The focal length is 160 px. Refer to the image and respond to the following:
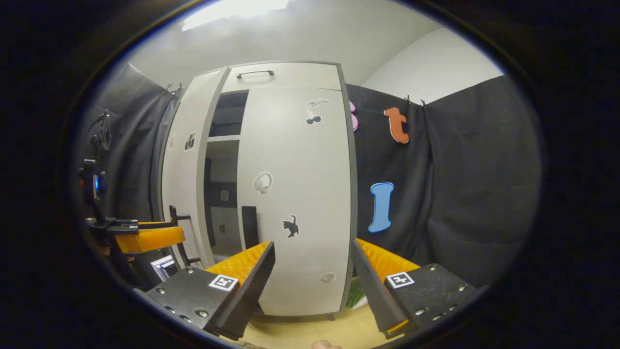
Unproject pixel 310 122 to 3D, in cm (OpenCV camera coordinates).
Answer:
(0.0, -15.5, 36.1)

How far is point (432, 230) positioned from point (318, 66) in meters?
1.222

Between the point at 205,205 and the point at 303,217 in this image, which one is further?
the point at 205,205

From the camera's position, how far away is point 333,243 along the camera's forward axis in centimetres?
34.1

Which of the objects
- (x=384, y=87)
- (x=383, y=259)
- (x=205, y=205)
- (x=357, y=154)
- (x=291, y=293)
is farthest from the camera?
(x=384, y=87)

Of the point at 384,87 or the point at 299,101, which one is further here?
the point at 384,87

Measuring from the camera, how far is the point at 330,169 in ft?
1.166

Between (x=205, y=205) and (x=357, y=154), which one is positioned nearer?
(x=205, y=205)

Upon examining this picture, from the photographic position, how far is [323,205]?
0.345 metres

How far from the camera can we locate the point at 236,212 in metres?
0.625

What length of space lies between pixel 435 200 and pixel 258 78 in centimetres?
121.4

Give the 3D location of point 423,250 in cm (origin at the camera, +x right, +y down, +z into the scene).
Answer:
(84.6, 61.7, 81.9)

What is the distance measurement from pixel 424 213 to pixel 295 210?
3.100 feet

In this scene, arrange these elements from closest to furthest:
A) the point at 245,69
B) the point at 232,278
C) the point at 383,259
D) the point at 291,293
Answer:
the point at 232,278, the point at 383,259, the point at 291,293, the point at 245,69

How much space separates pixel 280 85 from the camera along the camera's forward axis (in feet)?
1.196

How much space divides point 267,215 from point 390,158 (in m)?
0.764

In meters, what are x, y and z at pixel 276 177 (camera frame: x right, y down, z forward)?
(-0.076, 0.000, 0.337)

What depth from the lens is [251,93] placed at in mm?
351

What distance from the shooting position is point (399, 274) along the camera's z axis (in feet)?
0.218

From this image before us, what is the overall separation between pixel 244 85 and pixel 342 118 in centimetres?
30.7

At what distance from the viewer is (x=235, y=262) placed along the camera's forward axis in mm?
97

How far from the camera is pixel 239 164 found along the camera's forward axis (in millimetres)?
328

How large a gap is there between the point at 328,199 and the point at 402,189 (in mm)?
693
